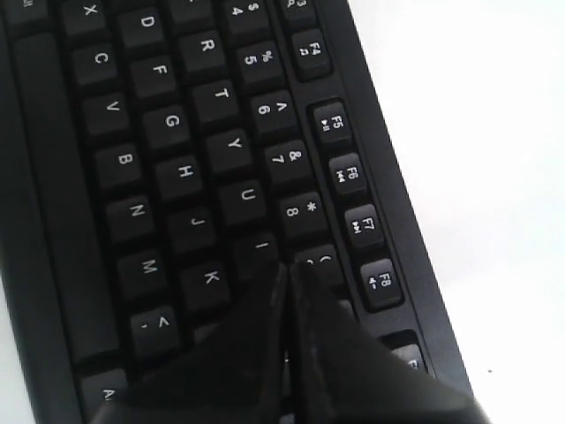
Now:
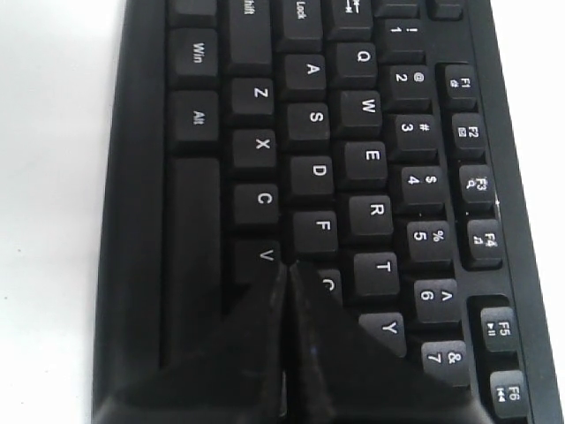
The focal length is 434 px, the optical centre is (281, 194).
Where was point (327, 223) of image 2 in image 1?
[163, 68]
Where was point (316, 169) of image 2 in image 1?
[144, 22]
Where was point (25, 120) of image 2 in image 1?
out of view
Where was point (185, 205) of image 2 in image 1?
[32, 80]
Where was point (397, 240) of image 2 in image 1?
[232, 70]
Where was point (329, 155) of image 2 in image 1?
[157, 8]
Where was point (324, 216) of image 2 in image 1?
[159, 62]
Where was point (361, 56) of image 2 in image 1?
out of view
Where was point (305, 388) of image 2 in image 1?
on the gripper
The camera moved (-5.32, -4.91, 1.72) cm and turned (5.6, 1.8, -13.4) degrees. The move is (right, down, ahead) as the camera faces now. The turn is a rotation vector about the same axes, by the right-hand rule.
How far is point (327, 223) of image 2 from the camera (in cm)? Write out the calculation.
Same point in image 1: (163, 68)
Lens distortion: small
Corrected for the turn = (163, 68) rotated by (-5.6, -1.8, 13.4) degrees = (179, 87)
Parallax in x = 179 - 327 = -148 px
Pixels from centre = 179 - 281 = -102 px
Depth = (focal length · move right - pixels from centre · move ahead) / parallax = (434 · (-5.32) - (-102) · 1.72) / (-148) = (-2308.88 - (-175.44)) / (-148) = -2133.44 / (-148) = 14.4 cm
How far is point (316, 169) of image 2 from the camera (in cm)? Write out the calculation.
Same point in image 1: (144, 22)
Lens distortion: small
Corrected for the turn = (144, 22) rotated by (-5.6, -1.8, 13.4) degrees = (172, 40)
Parallax in x = 172 - 316 = -144 px
Pixels from centre = 172 - 281 = -109 px
Depth = (focal length · move right - pixels from centre · move ahead) / parallax = (434 · (-5.32) - (-109) · 1.72) / (-144) = (-2308.88 - (-187.48)) / (-144) = -2121.4 / (-144) = 14.7 cm
